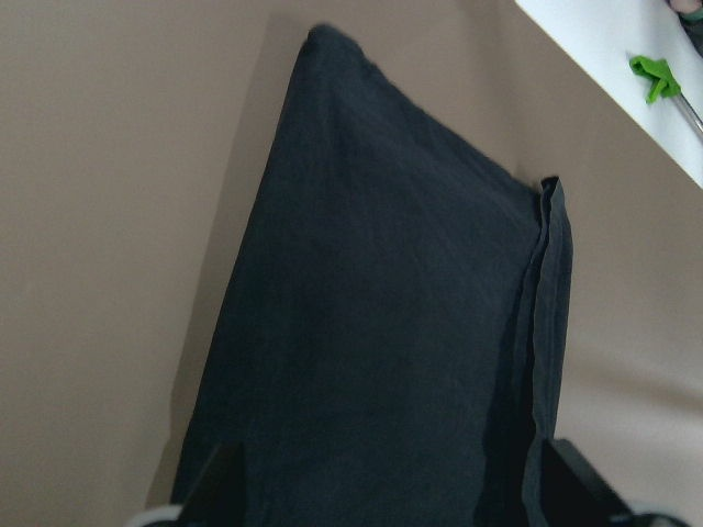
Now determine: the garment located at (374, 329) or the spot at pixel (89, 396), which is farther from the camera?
the garment located at (374, 329)
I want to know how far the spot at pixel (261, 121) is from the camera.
about 12.4 in
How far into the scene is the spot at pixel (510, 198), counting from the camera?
about 17.9 in
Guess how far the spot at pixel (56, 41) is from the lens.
about 9.9 in
